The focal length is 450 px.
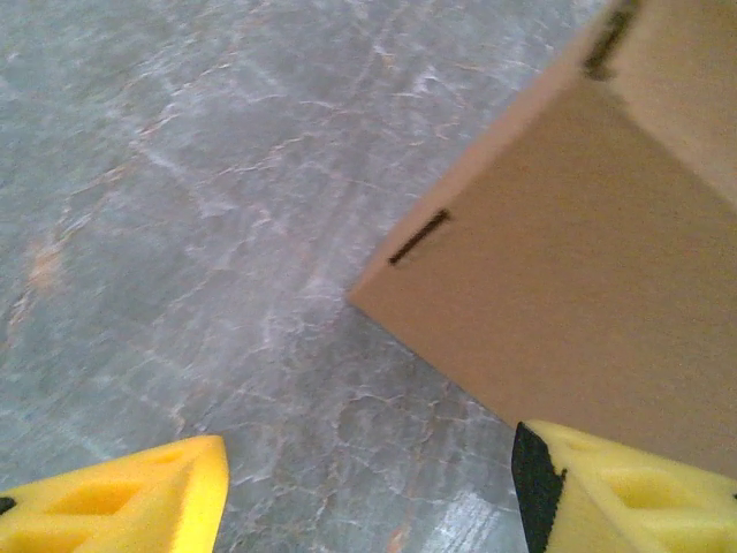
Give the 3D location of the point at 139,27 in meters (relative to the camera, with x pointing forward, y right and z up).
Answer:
(0.209, -0.104, 0.117)

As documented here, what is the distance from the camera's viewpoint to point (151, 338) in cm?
16.9

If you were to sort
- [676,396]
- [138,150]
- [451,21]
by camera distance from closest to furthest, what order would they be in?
1. [676,396]
2. [138,150]
3. [451,21]

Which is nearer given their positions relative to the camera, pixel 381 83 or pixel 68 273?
pixel 68 273

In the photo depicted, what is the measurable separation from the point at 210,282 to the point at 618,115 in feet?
0.501

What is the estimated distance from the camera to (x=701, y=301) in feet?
0.312

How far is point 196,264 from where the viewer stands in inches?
7.22

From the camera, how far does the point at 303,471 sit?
0.562ft

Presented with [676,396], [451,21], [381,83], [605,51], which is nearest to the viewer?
[605,51]

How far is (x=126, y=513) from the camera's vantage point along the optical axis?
6.1 centimetres

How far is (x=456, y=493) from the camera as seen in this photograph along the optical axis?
0.187 m

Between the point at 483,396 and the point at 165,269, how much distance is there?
142mm

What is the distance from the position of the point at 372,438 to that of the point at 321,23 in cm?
21.4

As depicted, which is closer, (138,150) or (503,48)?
(138,150)

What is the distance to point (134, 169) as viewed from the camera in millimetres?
187

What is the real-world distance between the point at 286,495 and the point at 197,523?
9.6 cm

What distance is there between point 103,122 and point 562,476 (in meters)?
0.208

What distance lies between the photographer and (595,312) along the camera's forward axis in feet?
0.380

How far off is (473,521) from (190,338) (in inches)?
5.38

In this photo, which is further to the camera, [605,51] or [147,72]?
[147,72]

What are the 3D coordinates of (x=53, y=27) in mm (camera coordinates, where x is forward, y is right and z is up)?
(196, -135, 109)

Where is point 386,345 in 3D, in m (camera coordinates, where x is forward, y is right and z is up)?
(0.198, 0.010, -0.029)

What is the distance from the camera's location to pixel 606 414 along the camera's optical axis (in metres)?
0.149
